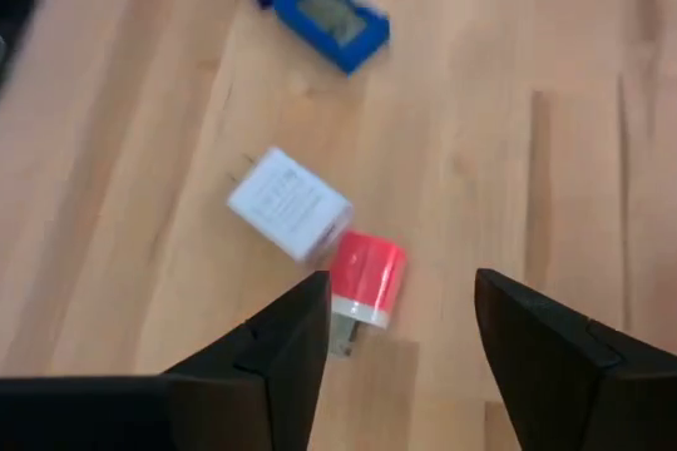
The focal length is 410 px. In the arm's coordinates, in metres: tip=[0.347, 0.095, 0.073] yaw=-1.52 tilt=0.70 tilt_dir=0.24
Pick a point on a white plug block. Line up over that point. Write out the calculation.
White plug block: at (287, 206)
Spot straight below the gripper: (424, 316)
Gap right in the image ≈ -0.059 m
Gap up in the image ≈ 0.048 m
Image right, in the arm's axes = (cos(yaw), sin(yaw)) = (cos(-1.52), sin(-1.52)) = (0.051, -0.999)
Image up, in the arm's axes = (-sin(yaw), cos(yaw)) = (0.999, 0.051)
Move = gap right × image right + gap up × image up = -0.059 × (0.051, -0.999) + 0.048 × (0.999, 0.051) = (0.045, 0.061) m
Goal = tip + move = (0.347, 0.095) + (0.045, 0.061) = (0.392, 0.156) m
Length of the move = √(0.045² + 0.061²) = 0.076 m
Lined up already (within 0.02 m)? 0.076 ≥ 0.02, so no
